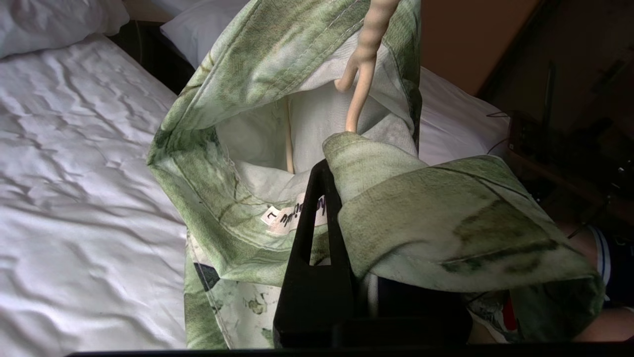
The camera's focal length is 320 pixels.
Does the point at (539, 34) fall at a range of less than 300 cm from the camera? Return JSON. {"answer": true}
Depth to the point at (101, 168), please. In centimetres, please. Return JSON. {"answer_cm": 53.5}
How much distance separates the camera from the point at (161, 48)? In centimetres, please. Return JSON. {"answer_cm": 148.3}
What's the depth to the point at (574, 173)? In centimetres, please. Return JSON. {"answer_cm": 78.3}
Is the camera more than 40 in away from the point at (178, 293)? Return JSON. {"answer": false}
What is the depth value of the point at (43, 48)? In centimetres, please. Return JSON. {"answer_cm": 74.3}
